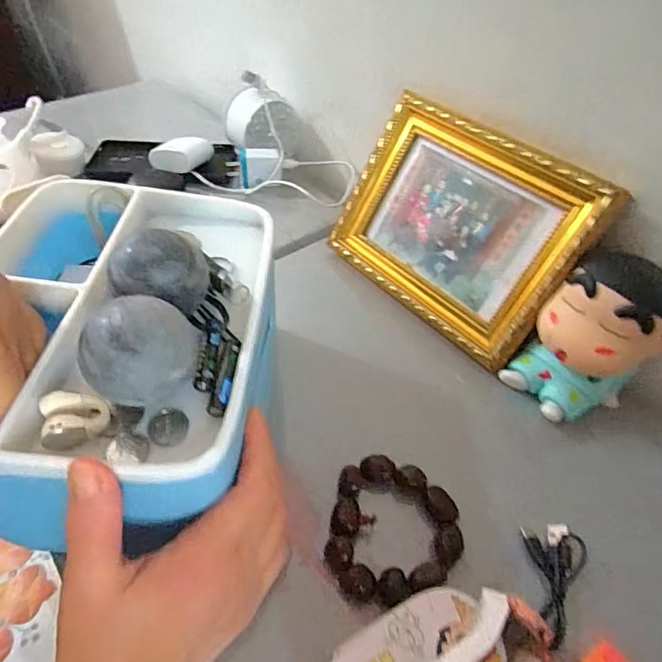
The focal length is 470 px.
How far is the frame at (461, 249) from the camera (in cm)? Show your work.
Edges: (360, 174), (564, 279)
Actual span ≈ 19.3 cm
Span in pixels = √((564 - 360)² + (279 - 174)²) = 229 px
Distance from the camera = focal length × actual span / span in pixels = 470 × 19.3 / 229 = 39.6 cm
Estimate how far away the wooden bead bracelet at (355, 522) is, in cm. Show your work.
Edges: (382, 454), (382, 609)
Actual span ≈ 9.5 cm
Span in pixels = 609 - 454 = 155 px
Distance from the camera = focal length × actual span / span in pixels = 470 × 9.5 / 155 = 28.8 cm
